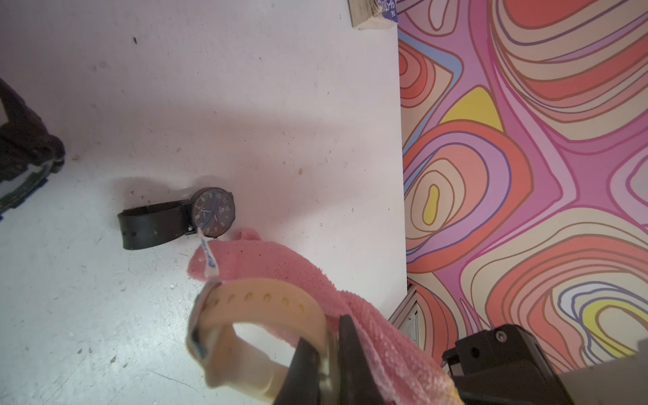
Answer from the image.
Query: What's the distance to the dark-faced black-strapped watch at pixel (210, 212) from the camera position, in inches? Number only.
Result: 7
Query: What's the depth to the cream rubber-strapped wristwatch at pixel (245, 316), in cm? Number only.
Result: 8
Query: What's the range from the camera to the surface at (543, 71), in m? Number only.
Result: 0.39
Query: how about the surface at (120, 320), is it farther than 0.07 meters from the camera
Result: Yes
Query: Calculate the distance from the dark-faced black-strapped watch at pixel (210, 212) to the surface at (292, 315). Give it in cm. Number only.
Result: 14
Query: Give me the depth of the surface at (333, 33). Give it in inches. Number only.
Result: 13
